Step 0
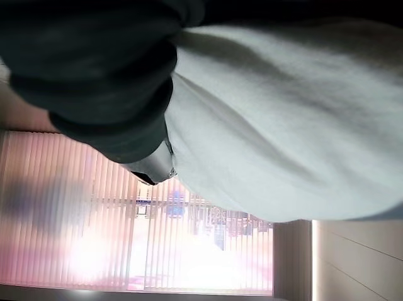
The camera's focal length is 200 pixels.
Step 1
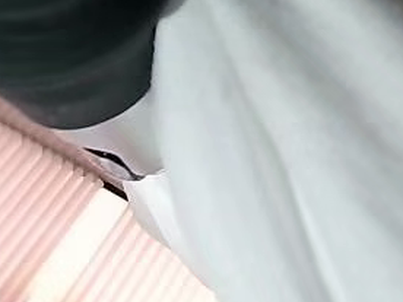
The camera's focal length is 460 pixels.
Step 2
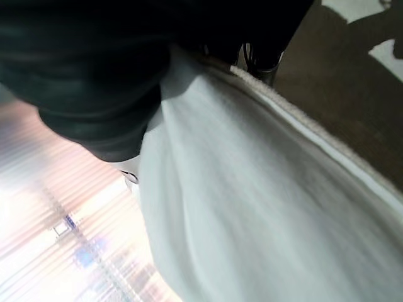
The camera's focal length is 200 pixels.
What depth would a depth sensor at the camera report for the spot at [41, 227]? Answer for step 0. Approximately 5.2 ft.
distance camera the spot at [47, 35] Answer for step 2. About 0.3 ft from the camera.
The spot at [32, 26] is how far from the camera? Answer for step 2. I'd say 0.3 ft.
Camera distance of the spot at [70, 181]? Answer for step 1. 5.6 ft, roughly.
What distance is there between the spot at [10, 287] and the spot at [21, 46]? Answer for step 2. Looks like 5.6 ft.
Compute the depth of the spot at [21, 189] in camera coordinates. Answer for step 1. It's roughly 5.5 ft from the lens.
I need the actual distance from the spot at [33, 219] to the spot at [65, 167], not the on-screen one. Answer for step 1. Straight line: 0.7 ft.
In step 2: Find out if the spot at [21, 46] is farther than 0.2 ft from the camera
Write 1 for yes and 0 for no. 1
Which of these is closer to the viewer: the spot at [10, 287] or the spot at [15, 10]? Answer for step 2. Pretty sure it's the spot at [15, 10].
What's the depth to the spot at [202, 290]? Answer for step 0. 5.3 ft.
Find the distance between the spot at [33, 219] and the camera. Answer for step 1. Close to 5.4 ft.
